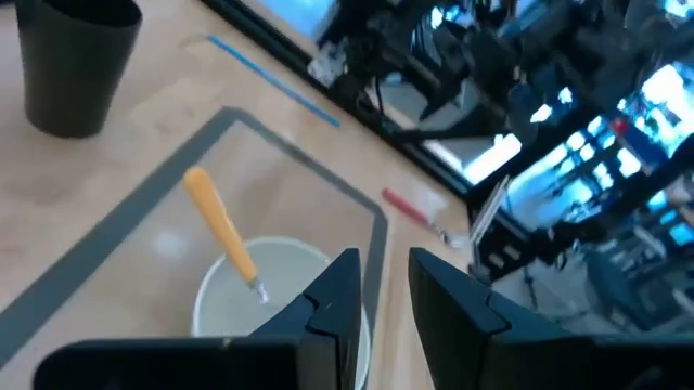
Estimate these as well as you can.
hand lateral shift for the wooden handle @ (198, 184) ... left: 0.115m
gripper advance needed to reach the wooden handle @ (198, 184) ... 0.134m
